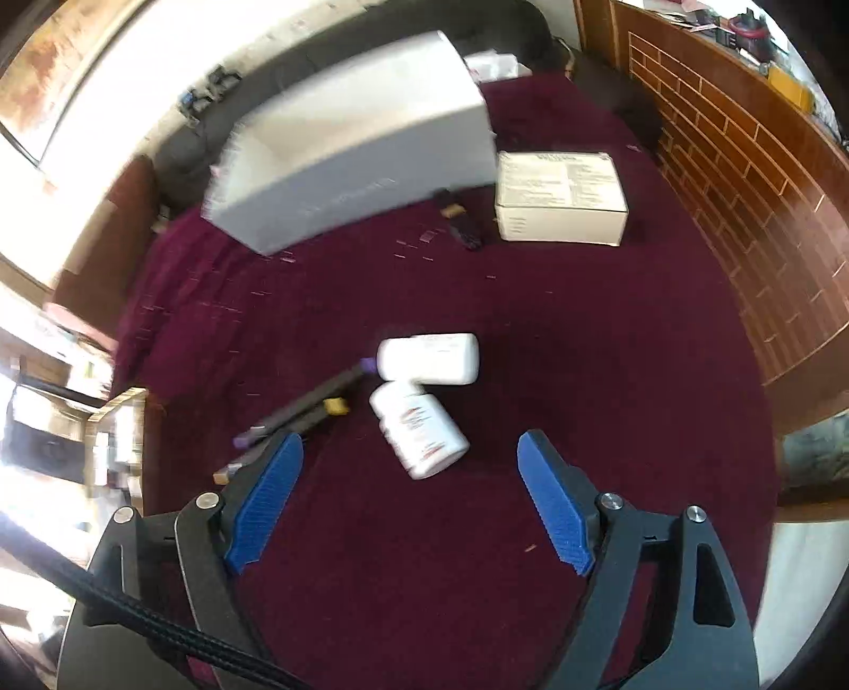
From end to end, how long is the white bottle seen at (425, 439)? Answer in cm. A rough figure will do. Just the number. 6
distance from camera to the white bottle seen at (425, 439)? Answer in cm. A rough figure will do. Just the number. 18
